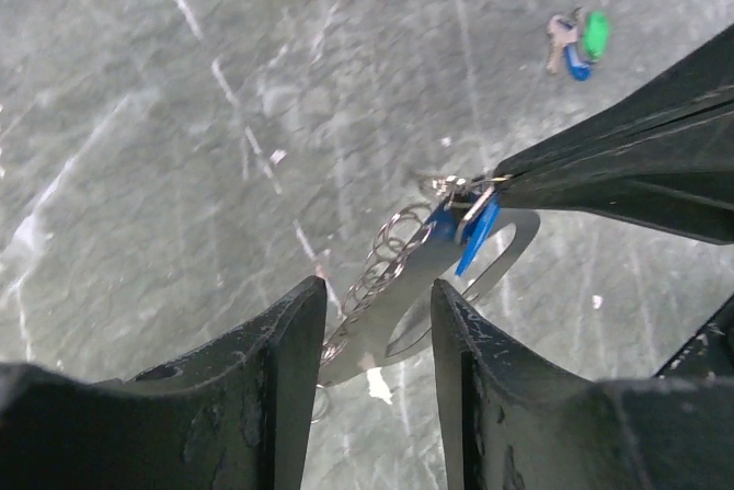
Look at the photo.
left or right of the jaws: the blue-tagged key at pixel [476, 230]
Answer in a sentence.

It's right for the blue-tagged key at pixel [476, 230].

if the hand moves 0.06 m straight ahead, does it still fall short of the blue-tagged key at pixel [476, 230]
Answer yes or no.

No.

